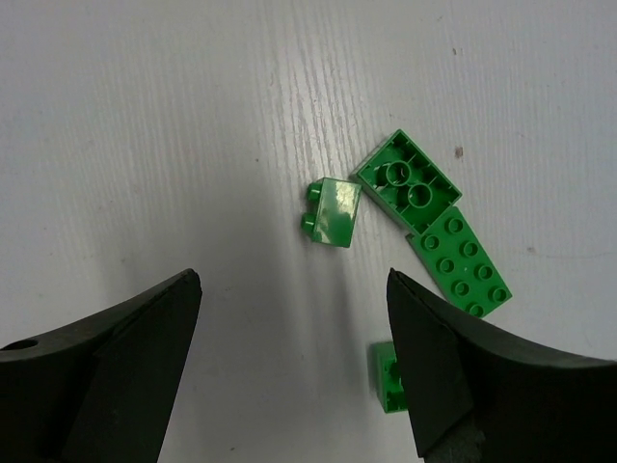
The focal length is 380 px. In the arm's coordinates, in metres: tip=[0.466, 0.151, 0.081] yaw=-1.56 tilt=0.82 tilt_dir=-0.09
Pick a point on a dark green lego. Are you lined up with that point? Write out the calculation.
Dark green lego: pixel (397, 176)
Going straight down, the gripper lands at: (285, 258)
Offset right in the picture ≈ 0.058 m
Offset up in the picture ≈ 0.045 m
Picture right, in the arm's axes = (cos(yaw), sin(yaw)) = (cos(-1.56), sin(-1.56)) = (0.011, -1.000)
Picture up, in the arm's axes = (-sin(yaw), cos(yaw)) = (1.000, 0.011)
Move = offset right × picture right + offset up × picture up = 0.058 × (0.011, -1.000) + 0.045 × (1.000, 0.011) = (0.046, -0.058) m
Goal = tip + move = (0.466, 0.151) + (0.046, -0.058) = (0.512, 0.093) m
Length of the move = √(0.046² + (-0.058)²) = 0.074 m
Lined up (within 0.02 m)? 0.074 ≥ 0.02, so no
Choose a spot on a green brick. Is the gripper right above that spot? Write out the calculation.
Green brick: pixel (333, 198)
Going straight down, the gripper lands at: (285, 258)
Offset right in the picture ≈ 0.021 m
Offset up in the picture ≈ 0.033 m
Picture right, in the arm's axes = (cos(yaw), sin(yaw)) = (cos(-1.56), sin(-1.56)) = (0.011, -1.000)
Picture up, in the arm's axes = (-sin(yaw), cos(yaw)) = (1.000, 0.011)
Move = offset right × picture right + offset up × picture up = 0.021 × (0.011, -1.000) + 0.033 × (1.000, 0.011) = (0.033, -0.021) m
Goal = tip + move = (0.466, 0.151) + (0.033, -0.021) = (0.499, 0.130) m
Length of the move = √(0.033² + (-0.021)²) = 0.039 m
Lined up (within 0.02 m)? 0.039 ≥ 0.02, so no
